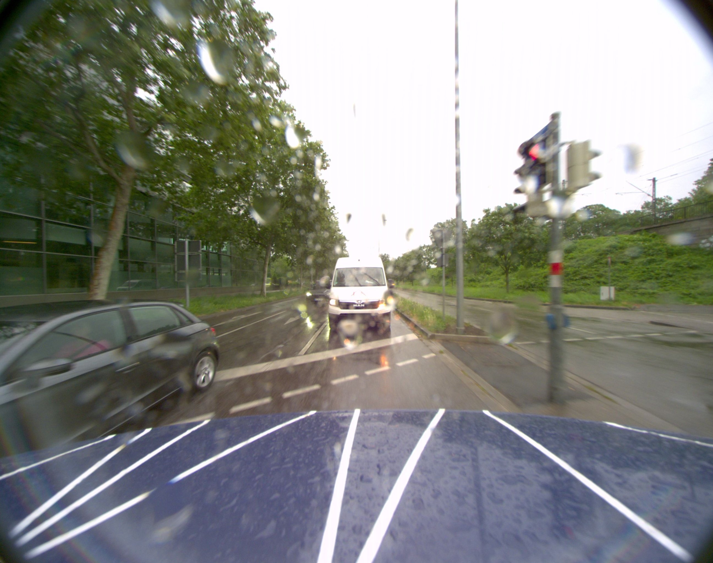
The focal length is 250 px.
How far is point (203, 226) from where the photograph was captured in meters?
18.0

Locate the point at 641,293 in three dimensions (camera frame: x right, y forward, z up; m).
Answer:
(19.31, 17.04, -0.61)

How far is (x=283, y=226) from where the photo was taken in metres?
19.9

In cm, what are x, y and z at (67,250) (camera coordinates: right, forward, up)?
(-2390, 2060, 282)

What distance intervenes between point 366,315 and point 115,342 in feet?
18.9

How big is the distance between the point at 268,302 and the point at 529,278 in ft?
92.3

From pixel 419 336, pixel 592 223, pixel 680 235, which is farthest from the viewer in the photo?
pixel 592 223

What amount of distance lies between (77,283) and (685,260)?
61.6 metres

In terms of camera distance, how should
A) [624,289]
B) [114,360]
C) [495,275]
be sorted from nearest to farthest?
[114,360] → [624,289] → [495,275]

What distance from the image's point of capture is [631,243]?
23.1 metres

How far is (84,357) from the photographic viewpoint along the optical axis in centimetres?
246

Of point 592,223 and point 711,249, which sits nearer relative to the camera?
point 711,249

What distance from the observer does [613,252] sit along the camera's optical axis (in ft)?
75.2

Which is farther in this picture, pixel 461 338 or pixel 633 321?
pixel 633 321

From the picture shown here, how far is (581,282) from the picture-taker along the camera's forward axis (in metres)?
21.9

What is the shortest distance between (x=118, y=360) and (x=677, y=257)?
32.8 m

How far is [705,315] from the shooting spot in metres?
12.1

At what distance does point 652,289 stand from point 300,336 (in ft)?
81.1

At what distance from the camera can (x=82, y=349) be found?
2.43 meters

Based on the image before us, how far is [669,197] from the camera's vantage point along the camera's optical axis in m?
62.6

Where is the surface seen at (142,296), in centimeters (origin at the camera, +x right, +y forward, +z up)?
(-1819, 2111, -101)

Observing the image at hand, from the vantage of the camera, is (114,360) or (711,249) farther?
(711,249)

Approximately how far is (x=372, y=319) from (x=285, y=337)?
109 inches
